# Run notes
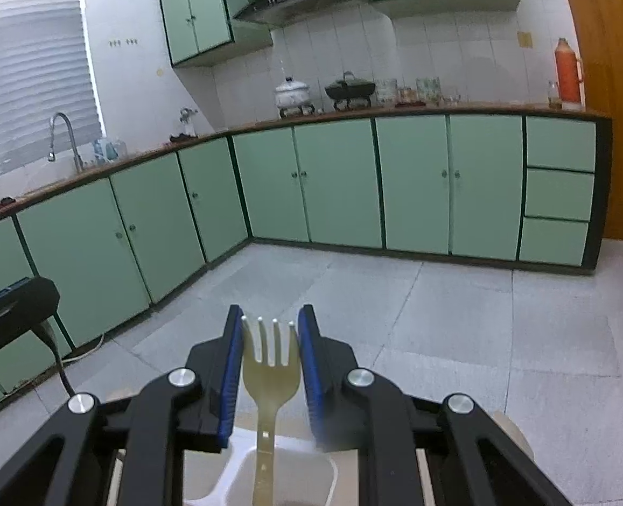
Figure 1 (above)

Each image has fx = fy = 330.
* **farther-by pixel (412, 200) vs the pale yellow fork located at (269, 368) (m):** 1.5
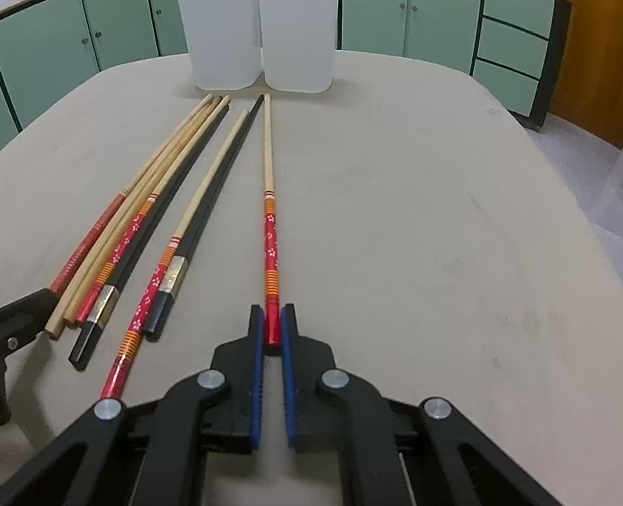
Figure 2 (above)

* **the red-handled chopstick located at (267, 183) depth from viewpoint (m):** 0.2
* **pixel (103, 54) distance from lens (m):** 1.1
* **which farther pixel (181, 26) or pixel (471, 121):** pixel (181, 26)
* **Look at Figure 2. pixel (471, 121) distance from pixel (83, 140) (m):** 0.4
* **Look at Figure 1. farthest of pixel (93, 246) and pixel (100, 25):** pixel (100, 25)
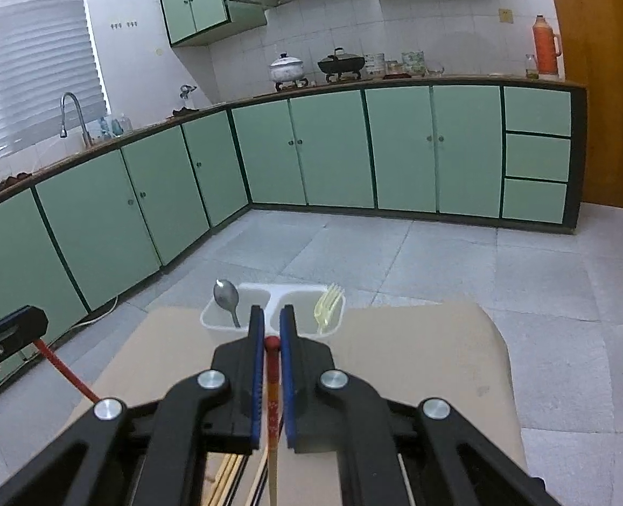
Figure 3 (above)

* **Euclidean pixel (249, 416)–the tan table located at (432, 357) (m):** 0.4
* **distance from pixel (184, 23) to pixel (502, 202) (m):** 2.4
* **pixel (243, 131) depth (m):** 2.0
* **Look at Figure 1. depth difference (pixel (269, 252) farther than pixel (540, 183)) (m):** 0.9
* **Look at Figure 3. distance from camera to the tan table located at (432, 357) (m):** 0.4
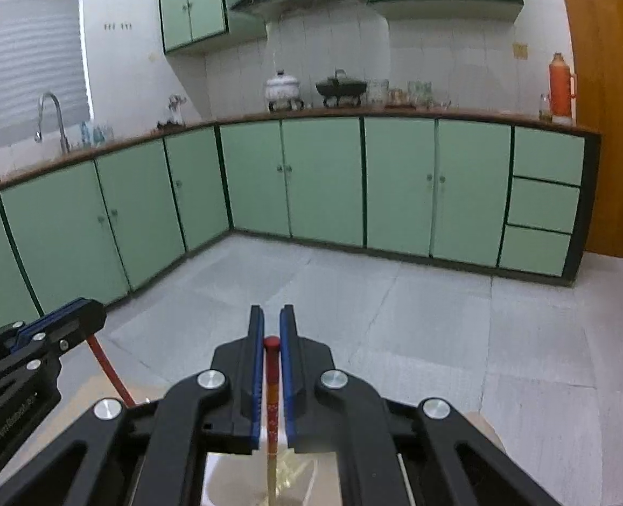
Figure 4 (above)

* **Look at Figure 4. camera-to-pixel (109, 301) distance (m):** 1.4
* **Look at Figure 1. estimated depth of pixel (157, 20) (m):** 1.8
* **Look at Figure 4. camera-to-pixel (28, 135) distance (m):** 1.2
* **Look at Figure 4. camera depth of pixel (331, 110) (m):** 1.6
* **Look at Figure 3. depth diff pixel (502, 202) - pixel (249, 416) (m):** 1.4
